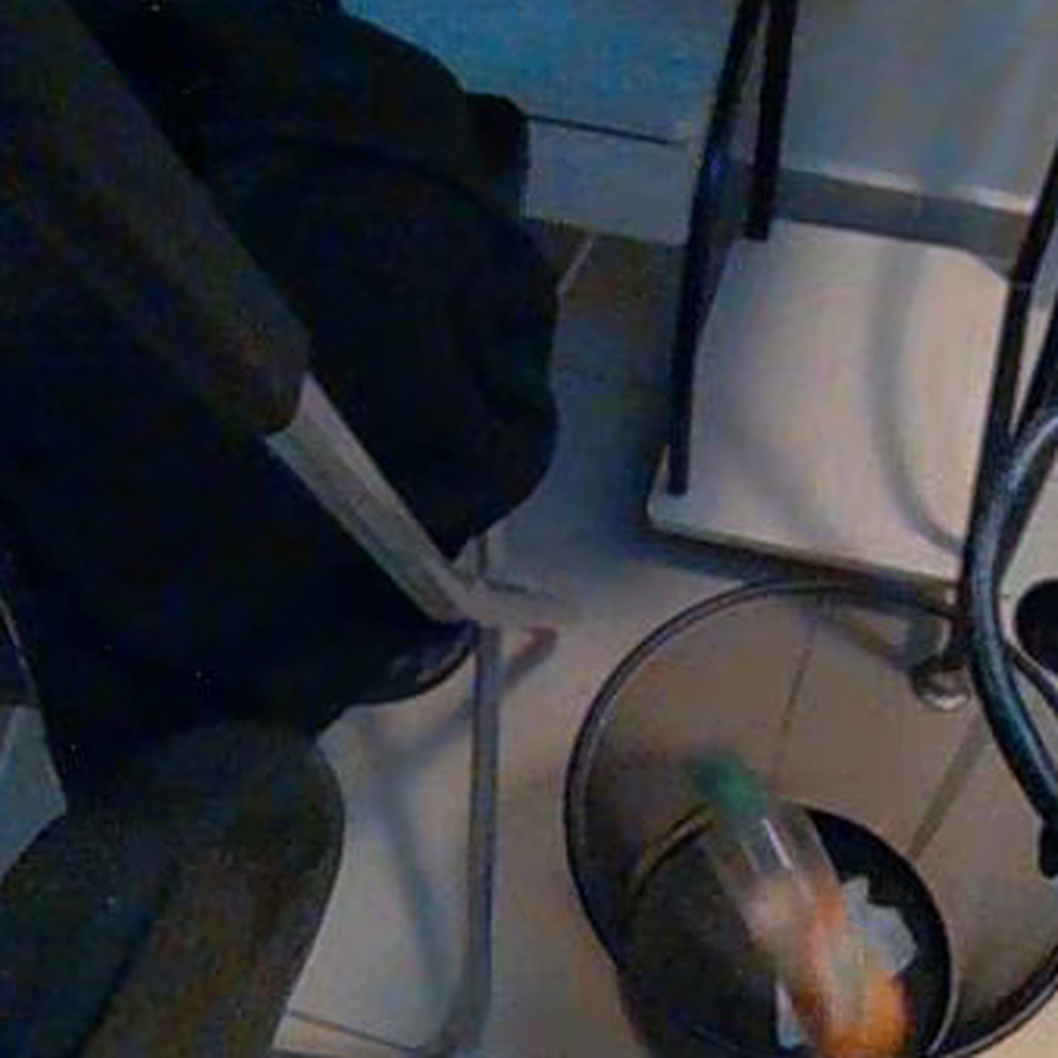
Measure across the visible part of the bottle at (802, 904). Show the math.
Real size ≈ 5.6 cm
Edges: (750, 932), (836, 887)
Apparent size = √((836 − 750)² + (932 − 887)²) = 97 px
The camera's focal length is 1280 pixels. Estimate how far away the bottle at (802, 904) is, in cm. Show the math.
Depth = focal length × real size ÷ apparent size = 1280 × 5.6 ÷ 97 = 73.9 cm
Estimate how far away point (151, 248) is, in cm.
20.2
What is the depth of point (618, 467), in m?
0.957
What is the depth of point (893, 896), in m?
0.757
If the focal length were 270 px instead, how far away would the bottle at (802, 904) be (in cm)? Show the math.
Depth = focal length × real size ÷ apparent size = 270 × 5.6 ÷ 97 = 15.6 cm
